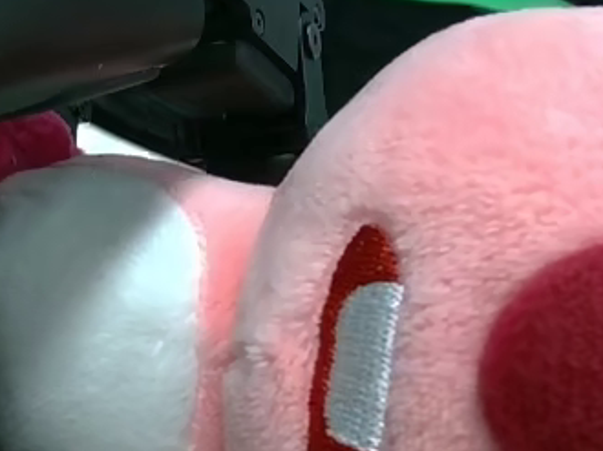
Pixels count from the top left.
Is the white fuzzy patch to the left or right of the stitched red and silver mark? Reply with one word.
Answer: Left
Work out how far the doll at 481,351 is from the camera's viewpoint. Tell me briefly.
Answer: 73 mm from the camera.
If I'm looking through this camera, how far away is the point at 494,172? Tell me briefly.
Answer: The point at 494,172 sits about 77 mm away.
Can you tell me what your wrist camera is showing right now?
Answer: A close-up of a pink plush toy with a white patch on its body, with dark mechanical parts behind it.
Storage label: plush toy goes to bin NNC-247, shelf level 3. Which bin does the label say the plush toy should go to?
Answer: The label says it should go to bin NNC-247.
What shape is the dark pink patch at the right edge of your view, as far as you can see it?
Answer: Rounded, cut off by the edge
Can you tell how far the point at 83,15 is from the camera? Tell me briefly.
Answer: Estimated at 74 mm.
